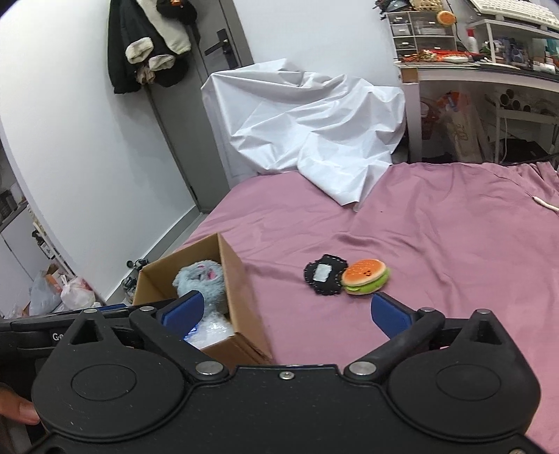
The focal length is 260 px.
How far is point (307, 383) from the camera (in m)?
0.052
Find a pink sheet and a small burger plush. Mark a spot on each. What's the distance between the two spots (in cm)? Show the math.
Pink sheet: at (463, 235), depth ≈ 33.0 cm
Small burger plush: at (365, 276), depth ≈ 30.2 cm
Difference in the image plane ≈ 17.8 cm
Depth difference = 33.0 − 30.2 = 2.8 cm
Distance = √(difference in the image plane² + depth difference²) = √(17.8² + 2.8²) = 18.0 cm
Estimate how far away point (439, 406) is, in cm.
3.8
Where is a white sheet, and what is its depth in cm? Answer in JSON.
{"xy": [278, 117], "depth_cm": 77.5}
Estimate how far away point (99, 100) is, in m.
1.004
